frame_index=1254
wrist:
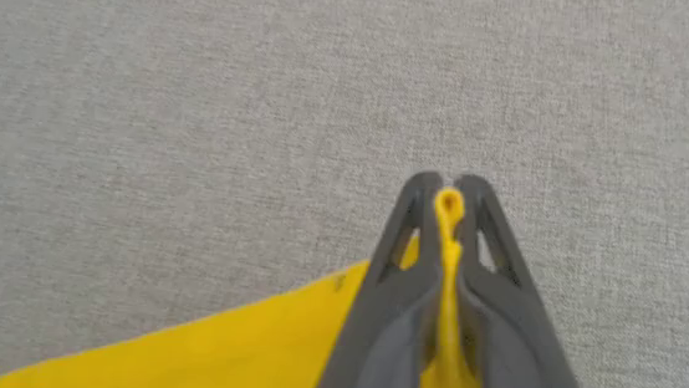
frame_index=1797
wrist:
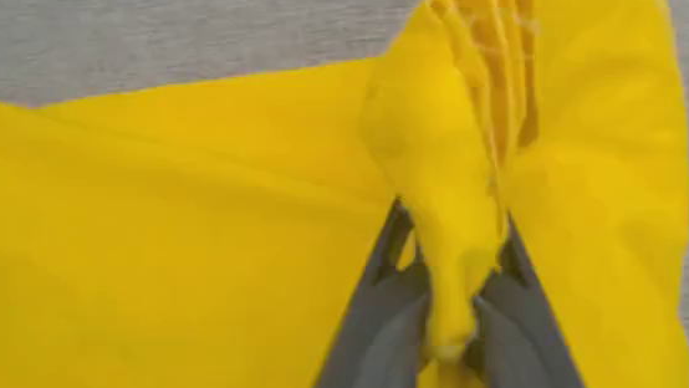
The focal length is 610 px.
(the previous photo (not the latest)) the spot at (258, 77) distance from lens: 23.7cm
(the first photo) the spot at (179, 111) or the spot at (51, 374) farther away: the spot at (179, 111)
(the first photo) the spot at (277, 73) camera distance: 23.6cm
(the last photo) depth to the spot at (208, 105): 16.3cm
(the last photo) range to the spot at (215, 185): 15.6cm
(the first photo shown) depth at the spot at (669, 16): 22.2cm
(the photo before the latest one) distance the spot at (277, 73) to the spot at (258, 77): 0.8cm
